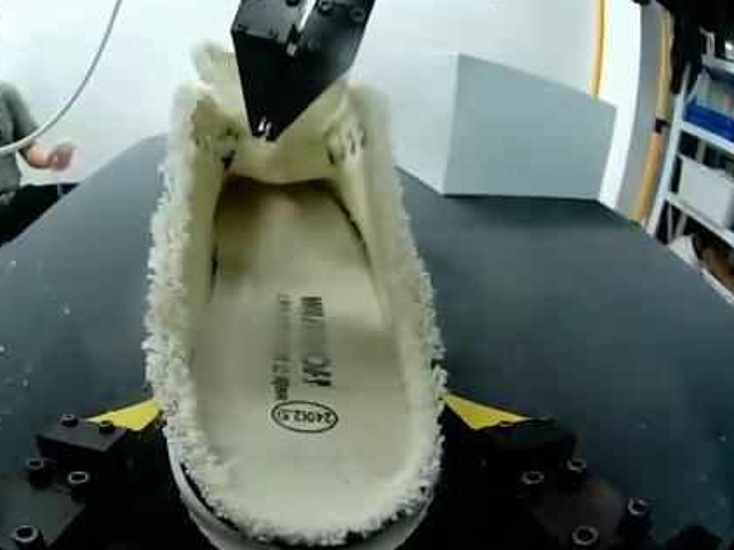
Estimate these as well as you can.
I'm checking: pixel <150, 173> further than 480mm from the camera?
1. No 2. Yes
1
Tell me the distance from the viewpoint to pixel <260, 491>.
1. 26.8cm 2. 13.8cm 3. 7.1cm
3
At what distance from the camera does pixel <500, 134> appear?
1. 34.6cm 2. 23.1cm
1
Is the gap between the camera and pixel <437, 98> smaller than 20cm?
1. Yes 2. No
2
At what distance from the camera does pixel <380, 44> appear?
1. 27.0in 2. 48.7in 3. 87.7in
2
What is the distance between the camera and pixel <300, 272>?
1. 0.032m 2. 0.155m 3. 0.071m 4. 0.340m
2
